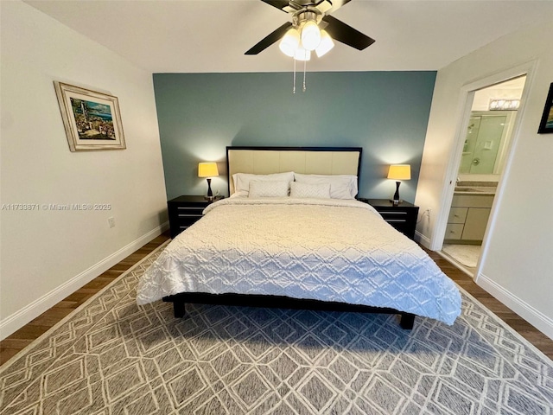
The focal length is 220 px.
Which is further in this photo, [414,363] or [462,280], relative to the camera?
[462,280]

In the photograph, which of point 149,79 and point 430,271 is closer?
point 430,271

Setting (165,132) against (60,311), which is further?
(165,132)

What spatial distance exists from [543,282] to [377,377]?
1.57 meters

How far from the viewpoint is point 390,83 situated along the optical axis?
311cm

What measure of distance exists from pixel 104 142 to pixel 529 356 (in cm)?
409

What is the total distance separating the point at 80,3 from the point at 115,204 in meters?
1.83

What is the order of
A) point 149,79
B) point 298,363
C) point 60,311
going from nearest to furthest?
point 298,363 < point 60,311 < point 149,79

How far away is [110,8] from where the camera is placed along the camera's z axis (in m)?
1.73

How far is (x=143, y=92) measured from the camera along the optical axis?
3.07 metres

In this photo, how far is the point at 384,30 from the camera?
2.00 meters

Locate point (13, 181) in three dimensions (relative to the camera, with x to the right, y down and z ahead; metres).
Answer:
(-1.96, -0.19, 1.65)

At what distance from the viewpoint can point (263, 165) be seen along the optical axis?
11.2 ft

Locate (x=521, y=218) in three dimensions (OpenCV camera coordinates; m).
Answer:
(2.11, 0.09, 1.90)

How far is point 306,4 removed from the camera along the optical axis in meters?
1.35

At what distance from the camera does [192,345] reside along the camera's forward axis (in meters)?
1.58

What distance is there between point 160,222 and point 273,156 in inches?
83.7

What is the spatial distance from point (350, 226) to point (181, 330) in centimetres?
161

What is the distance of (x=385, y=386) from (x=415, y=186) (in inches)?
117

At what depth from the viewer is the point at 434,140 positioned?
10.1ft

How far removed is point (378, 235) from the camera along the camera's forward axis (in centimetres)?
176

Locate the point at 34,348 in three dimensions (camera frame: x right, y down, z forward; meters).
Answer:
(-1.68, 0.98, 1.53)

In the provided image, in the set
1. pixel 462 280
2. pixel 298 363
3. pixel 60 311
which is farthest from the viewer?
pixel 462 280
